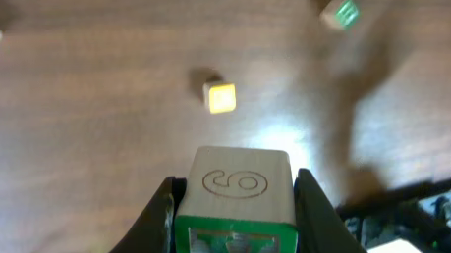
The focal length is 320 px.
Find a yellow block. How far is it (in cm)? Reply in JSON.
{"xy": [222, 92], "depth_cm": 37.6}
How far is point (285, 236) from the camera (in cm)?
7.7
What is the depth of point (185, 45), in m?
0.379
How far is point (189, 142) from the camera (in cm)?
40.6
